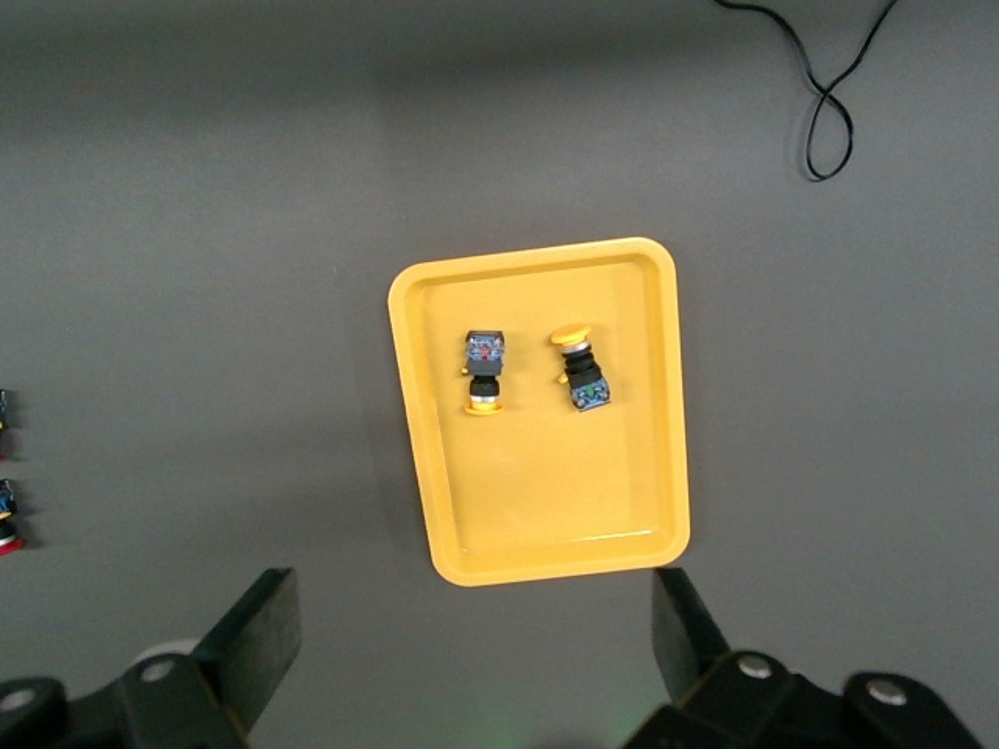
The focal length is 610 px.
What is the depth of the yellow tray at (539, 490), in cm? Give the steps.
Actual size ≈ 33.1 cm
Edges: (527, 250), (566, 574)
Size in the image = sqrt((566 - 527)^2 + (574 - 250)^2) = 326 px
Depth = focal length * actual size / size in the image = 610 * 33.1 / 326 = 61.9 cm
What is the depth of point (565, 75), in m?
0.54
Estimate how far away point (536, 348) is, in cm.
59.5
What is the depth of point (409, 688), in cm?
68.8
